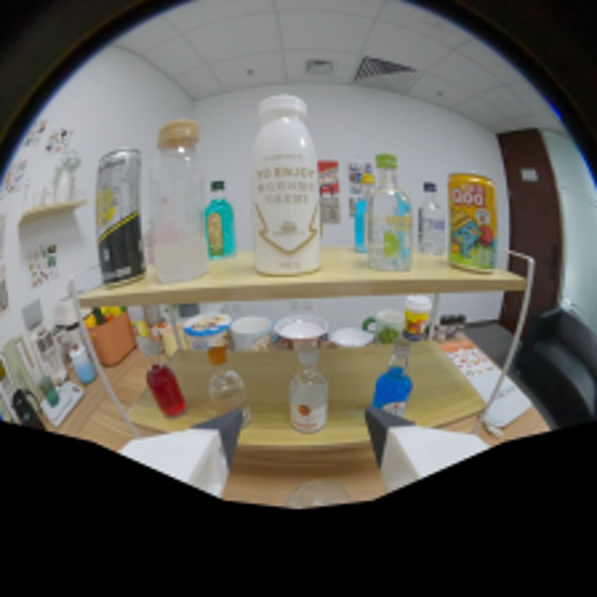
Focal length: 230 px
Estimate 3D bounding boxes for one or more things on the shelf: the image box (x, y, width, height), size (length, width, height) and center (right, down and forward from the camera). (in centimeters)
1. clear glass bottle: [291, 346, 37, 86]; [3.6, 2.1, 9.8]; [1.1, 9.7, 21.1] cm

